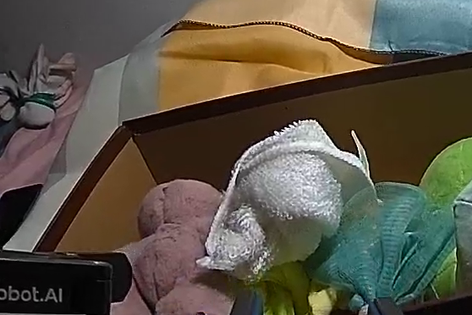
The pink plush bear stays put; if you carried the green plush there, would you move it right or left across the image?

Left

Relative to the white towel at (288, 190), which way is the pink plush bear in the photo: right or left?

Left

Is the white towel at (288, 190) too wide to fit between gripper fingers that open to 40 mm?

Yes

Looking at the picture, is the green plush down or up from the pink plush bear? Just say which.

Up

